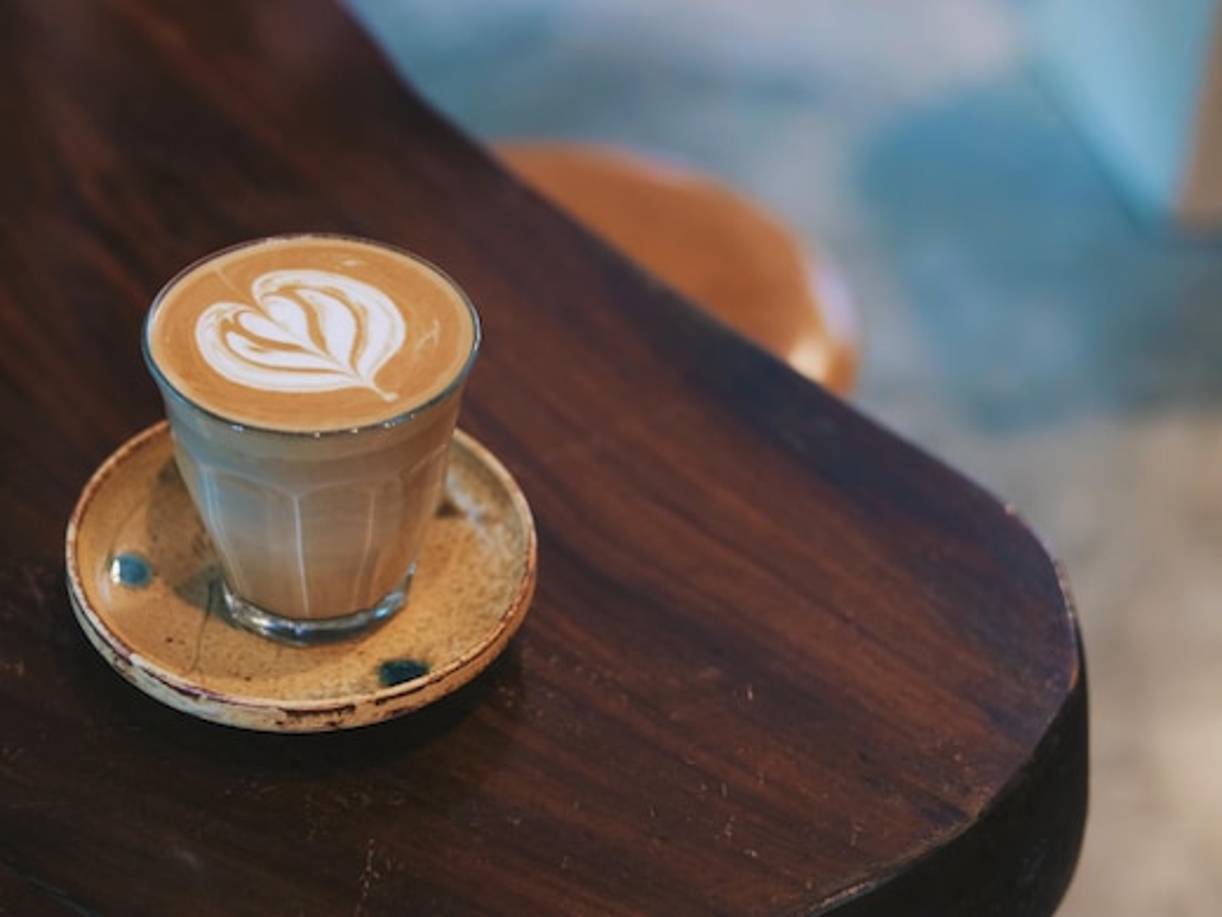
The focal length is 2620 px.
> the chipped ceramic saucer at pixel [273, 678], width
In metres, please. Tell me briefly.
My estimate is 0.117 metres.
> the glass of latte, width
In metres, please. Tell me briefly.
My estimate is 0.070 metres.
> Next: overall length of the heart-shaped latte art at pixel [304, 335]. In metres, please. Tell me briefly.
I'd put the heart-shaped latte art at pixel [304, 335] at 0.052 metres.
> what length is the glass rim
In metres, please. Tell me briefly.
I'd guess 0.083 metres.
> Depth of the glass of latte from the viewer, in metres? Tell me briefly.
Maybe 0.629 metres.
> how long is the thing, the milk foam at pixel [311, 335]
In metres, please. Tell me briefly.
0.083 metres, roughly.
